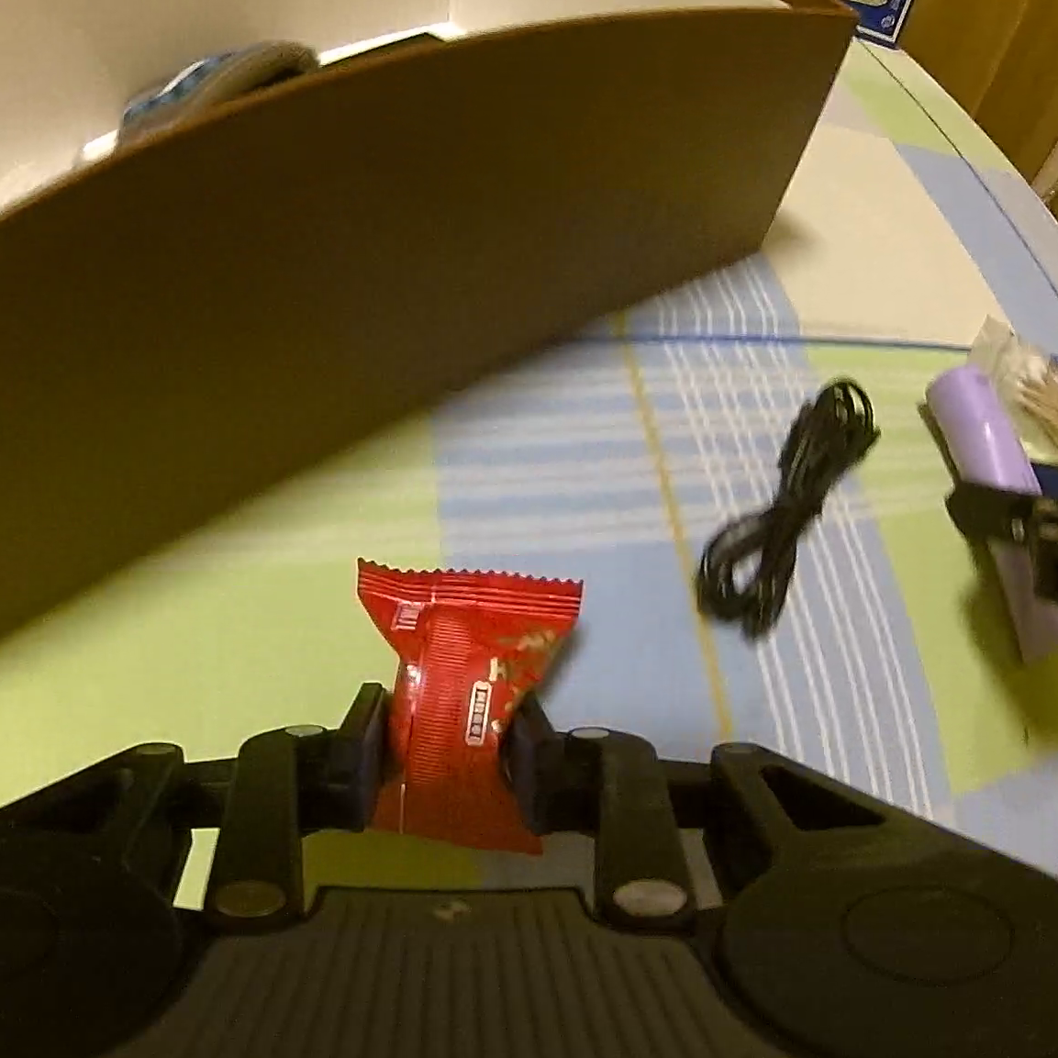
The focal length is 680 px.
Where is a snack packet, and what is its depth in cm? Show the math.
Position in the image: (468, 689)
Edges: (439, 842), (471, 571)
Size in pixels = √((471 - 439)² + (842 - 571)²) = 273 px
Real size ≈ 5.9 cm
Distance from the camera = focal length × real size / size in pixels = 680 × 5.9 / 273 = 14.7 cm
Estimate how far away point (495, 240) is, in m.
0.16
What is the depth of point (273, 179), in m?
0.11
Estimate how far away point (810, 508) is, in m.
0.18
